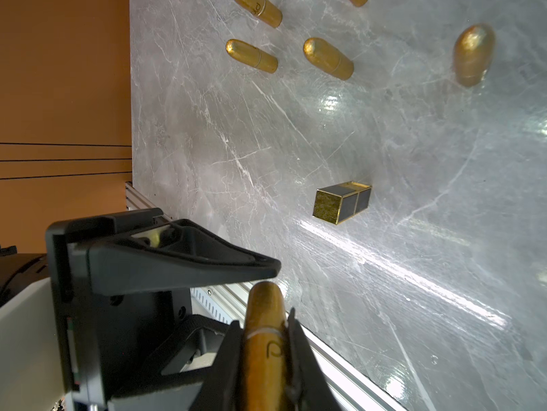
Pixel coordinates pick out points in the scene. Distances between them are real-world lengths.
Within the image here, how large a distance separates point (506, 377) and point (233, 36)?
0.45 meters

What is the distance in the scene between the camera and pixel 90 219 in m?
0.11

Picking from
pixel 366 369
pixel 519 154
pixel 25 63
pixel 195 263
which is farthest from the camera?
pixel 25 63

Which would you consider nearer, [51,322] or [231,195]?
[51,322]

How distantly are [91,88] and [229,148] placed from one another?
46.1cm

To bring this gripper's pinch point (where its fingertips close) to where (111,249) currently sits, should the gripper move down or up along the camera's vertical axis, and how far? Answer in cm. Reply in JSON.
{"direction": "up", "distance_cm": 3.0}

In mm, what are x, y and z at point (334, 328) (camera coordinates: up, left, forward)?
(-141, -75, 289)

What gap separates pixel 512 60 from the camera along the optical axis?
0.17 m

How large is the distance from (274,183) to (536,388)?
28.6 cm

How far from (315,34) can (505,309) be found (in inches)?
11.55

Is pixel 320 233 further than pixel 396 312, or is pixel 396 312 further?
pixel 320 233

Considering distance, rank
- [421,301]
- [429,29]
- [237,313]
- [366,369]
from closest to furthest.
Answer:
[429,29] → [421,301] → [366,369] → [237,313]

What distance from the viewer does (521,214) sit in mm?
175

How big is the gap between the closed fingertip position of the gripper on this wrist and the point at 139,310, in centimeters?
7.9

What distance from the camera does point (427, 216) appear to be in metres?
0.21

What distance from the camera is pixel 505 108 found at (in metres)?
0.17

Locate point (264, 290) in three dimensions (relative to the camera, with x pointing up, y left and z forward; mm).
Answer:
(-36, 4, 105)

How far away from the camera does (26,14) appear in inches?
17.19

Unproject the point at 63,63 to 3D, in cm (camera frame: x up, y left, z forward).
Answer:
(29.9, 47.8, 49.7)

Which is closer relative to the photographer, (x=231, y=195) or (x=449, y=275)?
(x=449, y=275)

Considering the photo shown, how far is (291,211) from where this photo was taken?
306mm

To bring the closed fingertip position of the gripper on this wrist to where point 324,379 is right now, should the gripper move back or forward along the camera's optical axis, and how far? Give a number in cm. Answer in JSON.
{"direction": "back", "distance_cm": 3.0}

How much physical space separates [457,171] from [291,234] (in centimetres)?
18.4

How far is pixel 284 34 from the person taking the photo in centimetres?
27.6

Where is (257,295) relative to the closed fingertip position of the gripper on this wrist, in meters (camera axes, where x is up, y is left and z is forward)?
(0.011, 0.004, 0.008)

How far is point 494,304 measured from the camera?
192 millimetres

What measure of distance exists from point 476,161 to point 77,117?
758 mm
